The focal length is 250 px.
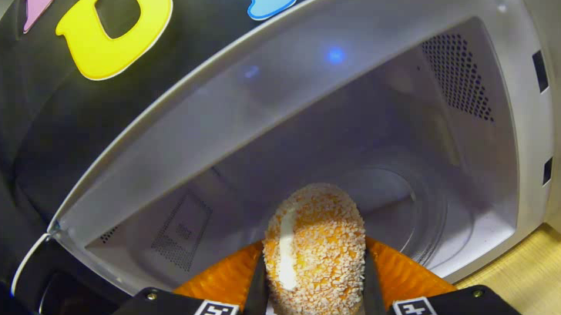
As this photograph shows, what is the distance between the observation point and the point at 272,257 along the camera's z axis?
0.403ft

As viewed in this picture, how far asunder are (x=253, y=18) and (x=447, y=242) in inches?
19.39

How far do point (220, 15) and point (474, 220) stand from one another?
20.65 inches

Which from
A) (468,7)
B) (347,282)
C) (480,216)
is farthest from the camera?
(480,216)

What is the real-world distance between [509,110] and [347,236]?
109mm

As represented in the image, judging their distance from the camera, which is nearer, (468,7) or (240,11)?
(468,7)

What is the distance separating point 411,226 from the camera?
0.640 feet

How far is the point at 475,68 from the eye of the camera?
0.256 feet

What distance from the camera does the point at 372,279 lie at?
0.317ft

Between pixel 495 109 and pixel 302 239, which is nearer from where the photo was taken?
pixel 495 109

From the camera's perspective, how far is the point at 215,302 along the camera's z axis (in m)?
0.076

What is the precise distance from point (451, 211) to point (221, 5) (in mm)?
519

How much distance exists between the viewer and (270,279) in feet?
0.379

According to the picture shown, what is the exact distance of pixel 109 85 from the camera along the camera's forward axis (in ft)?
1.378

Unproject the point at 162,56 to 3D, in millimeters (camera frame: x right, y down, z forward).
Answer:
(-244, -219, 415)

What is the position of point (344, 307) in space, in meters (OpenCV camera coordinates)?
(0.028, 0.086, 0.099)

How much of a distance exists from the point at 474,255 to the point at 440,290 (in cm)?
9.7

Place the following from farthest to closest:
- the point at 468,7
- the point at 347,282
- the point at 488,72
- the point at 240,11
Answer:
1. the point at 240,11
2. the point at 347,282
3. the point at 488,72
4. the point at 468,7

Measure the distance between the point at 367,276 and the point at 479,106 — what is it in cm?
11.3

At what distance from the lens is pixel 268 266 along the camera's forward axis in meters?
0.121

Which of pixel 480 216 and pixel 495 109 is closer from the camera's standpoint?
pixel 495 109

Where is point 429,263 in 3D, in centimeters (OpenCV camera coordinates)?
(11.4, 10.0, 15.4)

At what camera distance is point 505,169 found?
98 millimetres
